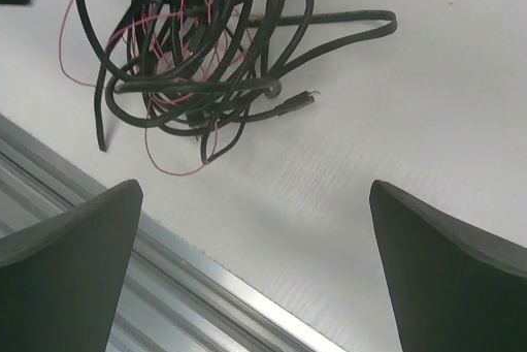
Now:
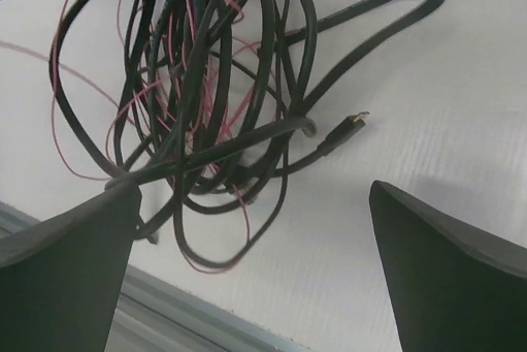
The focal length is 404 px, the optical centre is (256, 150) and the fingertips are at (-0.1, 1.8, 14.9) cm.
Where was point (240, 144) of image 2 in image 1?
[231, 86]
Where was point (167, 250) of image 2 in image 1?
[115, 158]
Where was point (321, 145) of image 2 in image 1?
[278, 106]
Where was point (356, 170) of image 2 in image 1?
[295, 135]
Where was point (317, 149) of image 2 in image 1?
[274, 108]
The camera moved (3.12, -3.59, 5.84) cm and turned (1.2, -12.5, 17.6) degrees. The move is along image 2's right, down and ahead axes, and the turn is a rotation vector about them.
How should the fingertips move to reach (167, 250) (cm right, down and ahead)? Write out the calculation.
Same point in image 1: (115, 158)
Lens distortion: small
Without the rotation = (115, 158) rotated by (-1.2, 12.5, -17.6) degrees = (217, 193)
Disparity in y = 193 − 250 = -57 px
Pixels from centre = 193 − 150 = 43 px
Depth = (focal length × move down − pixels from centre × move ahead) / disparity = (404 × (-3.59) − 43 × 5.84) / (-57) = (-1450.36 − 251.12) / (-57) = -1701.48 / (-57) = 29.9 cm
Right of the camera = (x − centre x) × depth / focal length = (167 − 256) × 29.9 / 404 = -6.6 cm
Down from the camera = (y − centre y) × depth / focal length = (250 − 150) × 29.9 / 404 = 7.4 cm
From the fingertips = (right, down, depth) − fingertips = (-6.6, 7.4, 29.9) − (-0.1, 1.8, 14.9) = (-6.5, 5.6, 15.0) cm
Between the fingers? no
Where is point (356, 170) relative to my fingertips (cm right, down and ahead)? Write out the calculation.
Same point in image 1: (295, 135)
Lens distortion: small
Without the rotation = (295, 135) rotated by (-1.2, 12.5, -17.6) degrees = (380, 117)
Disparity in y = 117 − 170 = -53 px
Pixels from centre = 117 − 150 = -33 px
Depth = (focal length × move down − pixels from centre × move ahead) / disparity = (404 × (-3.59) − (-33) × 5.84) / (-53) = (-1450.36 − (-192.72)) / (-53) = -1257.64 / (-53) = 23.7 cm
Right of the camera = (x − centre x) × depth / focal length = (356 − 256) × 23.7 / 404 = 5.9 cm
Down from the camera = (y − centre y) × depth / focal length = (170 − 150) × 23.7 / 404 = 1.2 cm
From the fingertips = (right, down, depth) − fingertips = (5.9, 1.2, 23.7) − (-0.1, 1.8, 14.9) = (6.0, -0.6, 8.8) cm
Between the fingers? no
